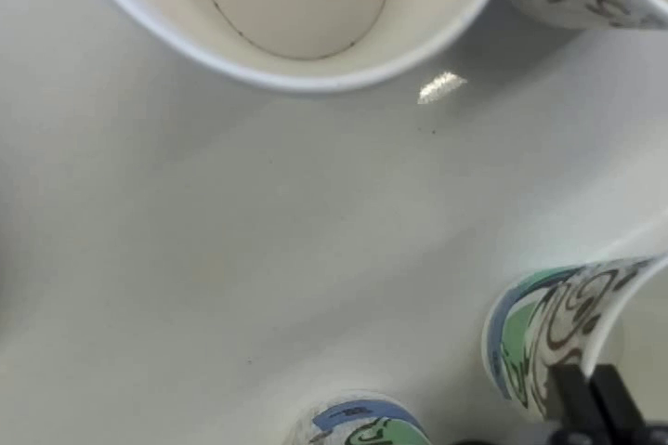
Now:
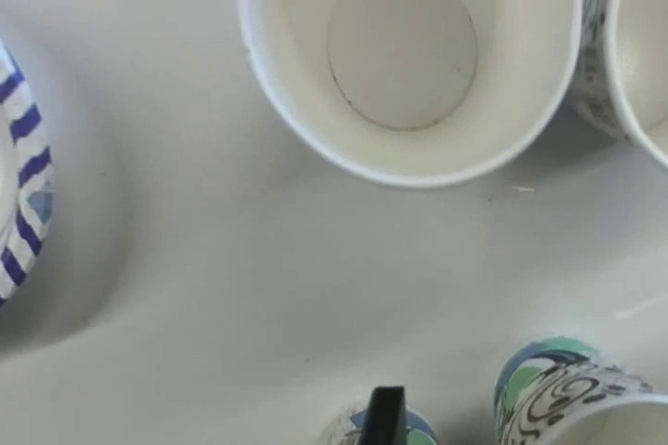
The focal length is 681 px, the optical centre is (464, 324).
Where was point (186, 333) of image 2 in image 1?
[93, 353]
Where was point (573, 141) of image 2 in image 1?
[520, 49]
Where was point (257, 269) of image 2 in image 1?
[167, 261]
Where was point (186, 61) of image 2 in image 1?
[18, 7]
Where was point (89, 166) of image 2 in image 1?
out of view
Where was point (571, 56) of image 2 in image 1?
out of view
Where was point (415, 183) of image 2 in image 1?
[335, 83]
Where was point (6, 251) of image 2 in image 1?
out of view
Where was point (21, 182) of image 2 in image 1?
out of view
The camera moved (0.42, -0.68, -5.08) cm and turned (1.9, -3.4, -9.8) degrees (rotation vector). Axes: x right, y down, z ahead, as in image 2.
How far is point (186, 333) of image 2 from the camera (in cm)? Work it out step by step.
Same point in image 1: (93, 353)
Lens distortion: small
Corrected for the turn = (93, 353) rotated by (-1.9, 3.4, 9.8) degrees = (142, 316)
Shift in x = 142 - 186 = -44 px
Pixels from centre = 142 - 464 = -322 px
Depth = (focal length × move right - pixels from centre × move ahead) / shift = (681 × 0.42 - (-322) × (-5.08)) / (-44) = (286.02 - 1635.76) / (-44) = -1349.74 / (-44) = 30.7 cm
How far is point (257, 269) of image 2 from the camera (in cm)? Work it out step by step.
Same point in image 1: (167, 261)
Lens distortion: small
Corrected for the turn = (167, 261) rotated by (-1.9, 3.4, 9.8) degrees = (227, 240)
Shift in x = 227 - 257 = -30 px
Pixels from centre = 227 - 464 = -237 px
Depth = (focal length × move right - pixels from centre × move ahead) / shift = (681 × 0.42 - (-237) × (-5.08)) / (-30) = (286.02 - 1203.96) / (-30) = -917.94 / (-30) = 30.6 cm
